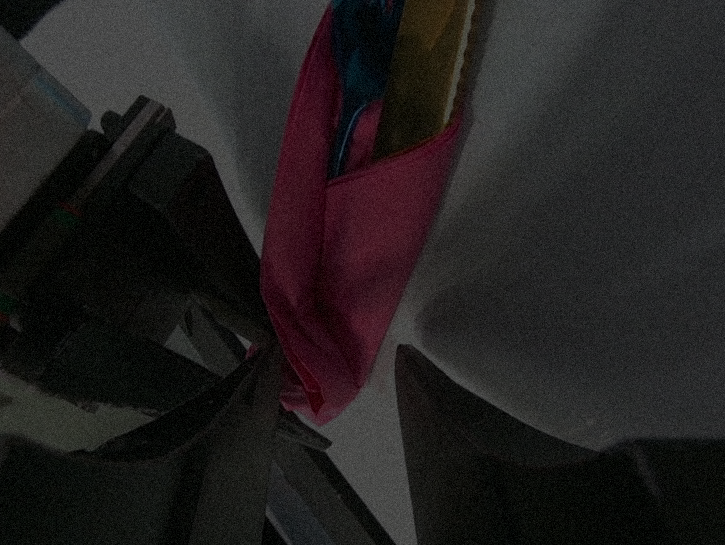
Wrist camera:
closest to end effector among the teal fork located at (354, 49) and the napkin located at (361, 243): napkin
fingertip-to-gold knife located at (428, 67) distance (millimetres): 85
